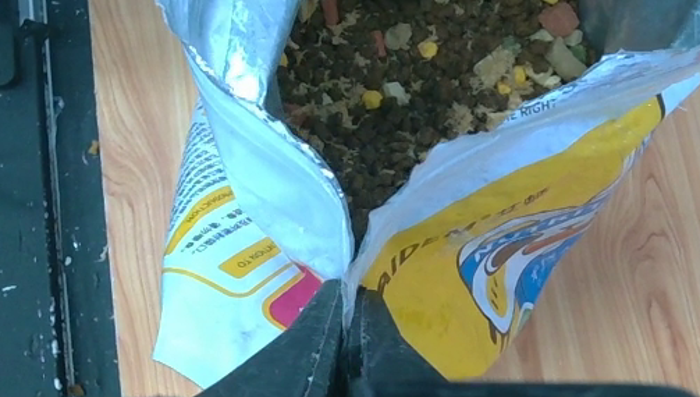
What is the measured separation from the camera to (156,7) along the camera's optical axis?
1.441 ft

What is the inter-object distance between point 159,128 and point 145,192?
46 mm

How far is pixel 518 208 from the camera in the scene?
177 mm

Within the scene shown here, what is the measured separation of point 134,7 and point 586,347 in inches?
15.50

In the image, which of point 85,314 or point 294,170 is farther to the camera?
point 85,314

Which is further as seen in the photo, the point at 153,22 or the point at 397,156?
the point at 153,22

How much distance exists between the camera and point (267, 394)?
0.266 ft

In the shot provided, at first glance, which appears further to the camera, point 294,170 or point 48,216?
point 48,216

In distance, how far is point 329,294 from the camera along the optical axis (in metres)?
0.130

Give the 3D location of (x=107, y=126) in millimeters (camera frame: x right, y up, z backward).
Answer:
(-167, 50, -421)

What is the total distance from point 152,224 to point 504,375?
0.255 metres

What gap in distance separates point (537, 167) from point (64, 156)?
37.6 cm

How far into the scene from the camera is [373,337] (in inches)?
4.10

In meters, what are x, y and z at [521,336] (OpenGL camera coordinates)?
(0.114, -0.091, -0.387)

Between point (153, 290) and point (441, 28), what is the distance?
0.247m

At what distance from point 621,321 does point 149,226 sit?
1.060 feet

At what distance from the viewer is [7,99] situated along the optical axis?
1.393 feet

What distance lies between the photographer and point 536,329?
0.388m

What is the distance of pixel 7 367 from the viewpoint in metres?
0.388

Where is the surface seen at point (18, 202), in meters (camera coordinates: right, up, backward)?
(-0.223, -0.003, -0.410)

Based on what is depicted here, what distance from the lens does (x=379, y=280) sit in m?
0.152

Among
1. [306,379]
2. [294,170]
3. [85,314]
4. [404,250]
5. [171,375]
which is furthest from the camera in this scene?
[85,314]

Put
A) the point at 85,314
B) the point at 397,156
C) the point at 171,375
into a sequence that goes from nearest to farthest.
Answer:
the point at 397,156, the point at 171,375, the point at 85,314
